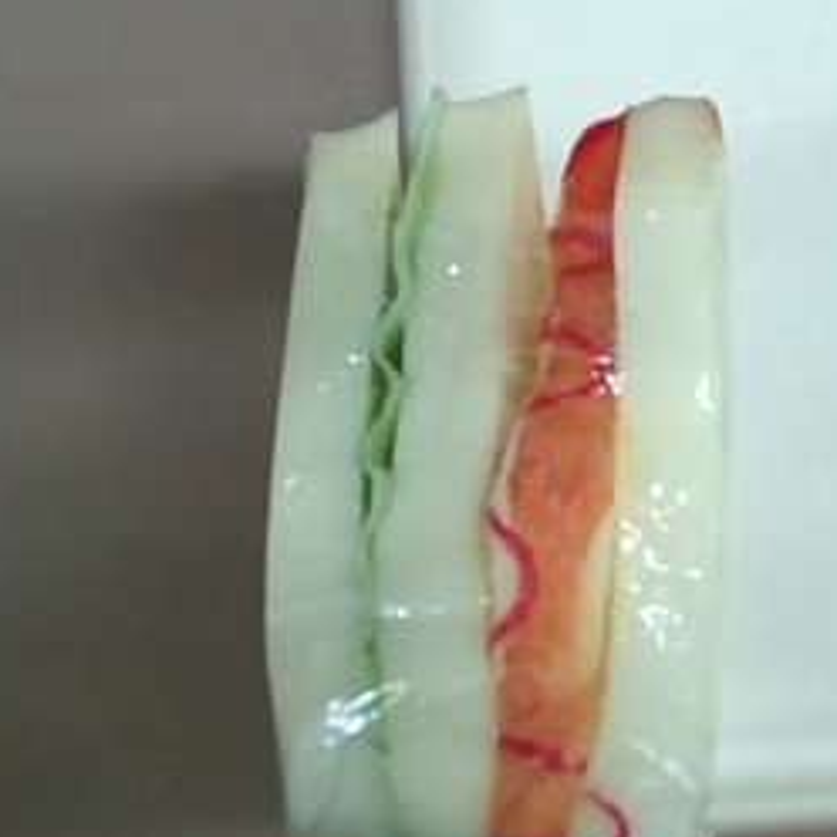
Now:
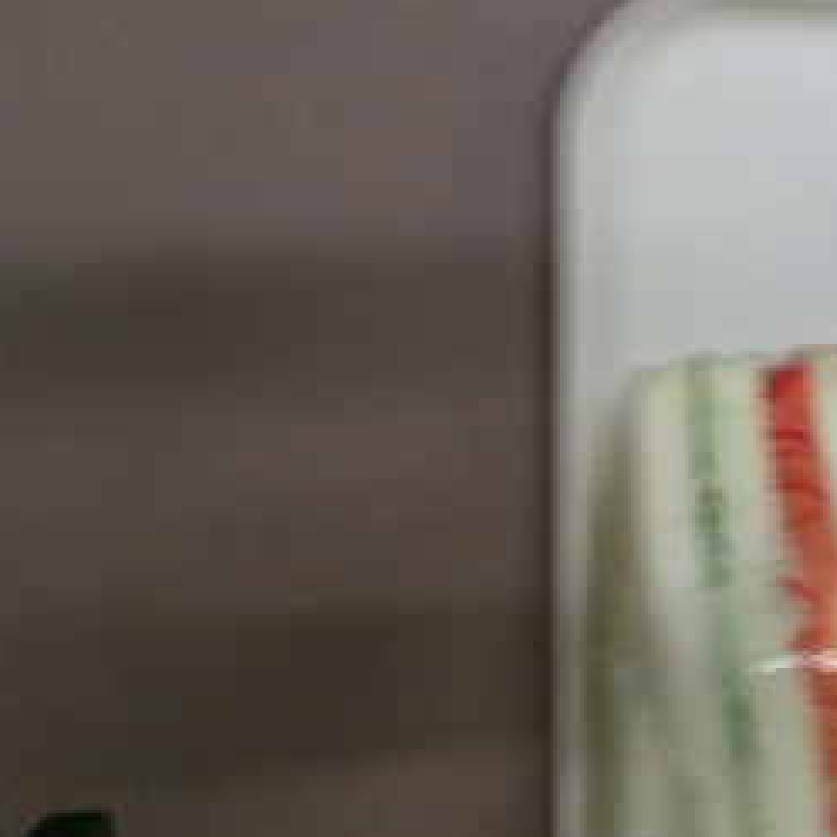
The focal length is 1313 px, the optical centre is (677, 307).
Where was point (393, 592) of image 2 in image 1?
[230, 266]
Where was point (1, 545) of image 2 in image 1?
out of view
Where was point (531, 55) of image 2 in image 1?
out of view
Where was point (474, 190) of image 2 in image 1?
out of view
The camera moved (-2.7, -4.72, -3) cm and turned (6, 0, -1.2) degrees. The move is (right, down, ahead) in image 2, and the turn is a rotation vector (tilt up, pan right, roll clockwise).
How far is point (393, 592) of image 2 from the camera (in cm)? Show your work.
In image 1: (230, 266)
Lens distortion: small
Corrected for the turn = (230, 266) rotated by (-6, 0, 1.2) degrees = (229, 394)
Shift in y = 394 − 592 = -198 px
Pixels from centre = 394 − 307 = 87 px
Depth = (focal length × move down − pixels from centre × move ahead) ÷ shift = (1313 × (-4.72) − 87 × (-3)) ÷ (-198) = (-6197.36 − (-261)) ÷ (-198) = -5936.36 ÷ (-198) = 30.0 cm
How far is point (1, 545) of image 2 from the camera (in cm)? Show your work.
In image 1: out of view, so can't triangulate
Depth by eye ≈ 28.7 cm
